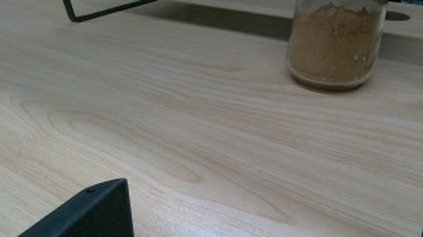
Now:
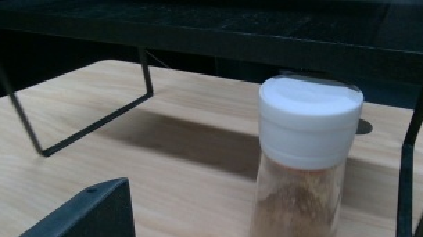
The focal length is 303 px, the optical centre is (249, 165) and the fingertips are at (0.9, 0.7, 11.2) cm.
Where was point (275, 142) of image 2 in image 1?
out of view
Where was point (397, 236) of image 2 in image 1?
out of view
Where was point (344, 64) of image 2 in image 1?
out of view
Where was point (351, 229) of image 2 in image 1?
[390, 71]
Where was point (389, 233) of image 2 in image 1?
out of view
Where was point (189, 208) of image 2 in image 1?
[222, 54]
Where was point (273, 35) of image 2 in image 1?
out of view
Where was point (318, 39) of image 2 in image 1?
out of view
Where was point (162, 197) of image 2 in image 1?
[195, 47]
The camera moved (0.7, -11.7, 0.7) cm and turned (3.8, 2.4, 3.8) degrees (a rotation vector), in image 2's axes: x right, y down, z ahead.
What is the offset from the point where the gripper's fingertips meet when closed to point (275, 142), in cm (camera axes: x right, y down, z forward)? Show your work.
Same point in image 1: out of view, so can't triangulate
Depth by eye ≈ 20.4 cm
Right of the camera = (x − centre x) × depth / focal length = (275 − 249) × 20.4 / 303 = 1.8 cm
Down from the camera = (y − centre y) × depth / focal length = (142 − 165) × 20.4 / 303 = -1.5 cm
From the fingertips = (right, down, depth) − fingertips = (1.8, -1.5, 20.4) − (0.9, 0.7, 11.2) = (0.9, -2.2, 9.2) cm
If I closed now, would that point be between the fingertips? no
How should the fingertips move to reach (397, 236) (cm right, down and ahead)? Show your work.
Same point in image 1: out of view, so can't triangulate
Depth by eye ≈ 29.6 cm
Right of the camera = (x − centre x) × depth / focal length = (397 − 249) × 29.6 / 303 = 14.5 cm
Down from the camera = (y − centre y) × depth / focal length = (236 − 165) × 29.6 / 303 = 6.9 cm
From the fingertips = (right, down, depth) − fingertips = (14.5, 6.9, 29.6) − (0.9, 0.7, 11.2) = (13.6, 6.2, 18.4) cm
If I closed now, would that point be between the fingertips? no
